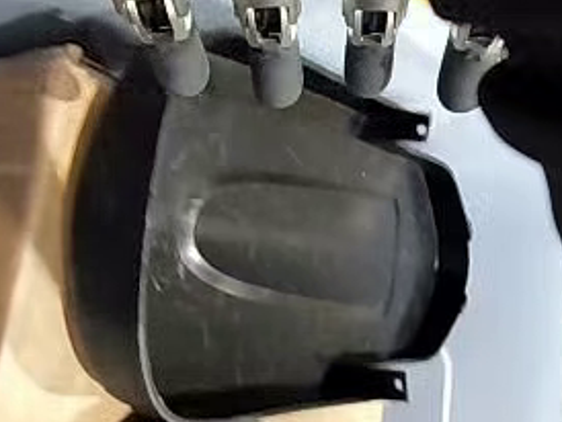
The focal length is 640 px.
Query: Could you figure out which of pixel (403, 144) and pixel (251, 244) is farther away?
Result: The farther one is pixel (403, 144).
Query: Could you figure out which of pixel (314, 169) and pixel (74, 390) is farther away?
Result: The farther one is pixel (314, 169).
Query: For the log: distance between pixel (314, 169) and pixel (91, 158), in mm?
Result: They're about 130 millimetres apart.
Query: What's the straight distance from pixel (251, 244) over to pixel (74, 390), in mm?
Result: Straight line: 104 millimetres.
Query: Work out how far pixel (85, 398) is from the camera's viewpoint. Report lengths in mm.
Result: Maybe 235 millimetres.
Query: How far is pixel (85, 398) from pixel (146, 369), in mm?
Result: It comes to 41 millimetres.
